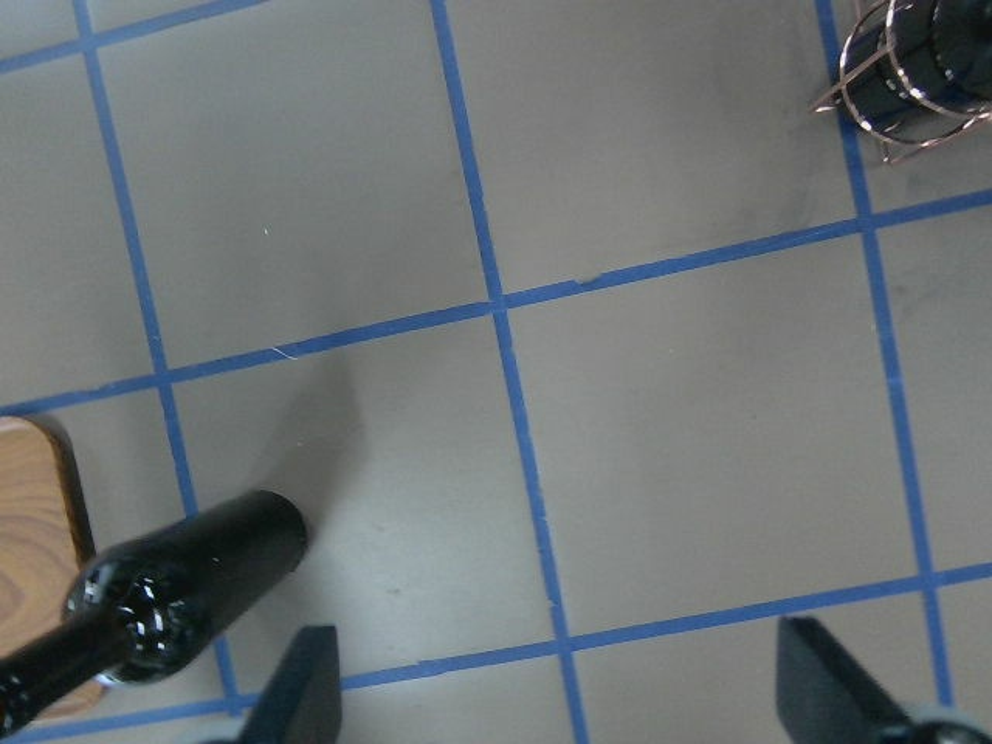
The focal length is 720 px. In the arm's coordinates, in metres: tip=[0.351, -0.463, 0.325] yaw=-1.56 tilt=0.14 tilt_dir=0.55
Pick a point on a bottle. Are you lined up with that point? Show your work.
Bottle: at (146, 605)
Spot straight below the gripper: (554, 461)
Gap right in the image ~ -0.190 m
Gap up in the image ~ -0.045 m
Image right, in the arm's axes = (cos(yaw), sin(yaw)) = (cos(-1.56), sin(-1.56)) = (0.011, -1.000)
Image up, in the arm's axes = (-sin(yaw), cos(yaw)) = (1.000, 0.011)
Move = gap right * image right + gap up * image up = -0.190 * (0.011, -1.000) + (-0.045) * (1.000, 0.011) = (-0.047, 0.190) m
New position = tip + move = (0.351, -0.463) + (-0.047, 0.190) = (0.304, -0.273) m
Length of the move = sqrt((-0.047)**2 + 0.190**2) = 0.196 m
Lined up (within 0.02 m)? 0.196 >= 0.02, so no
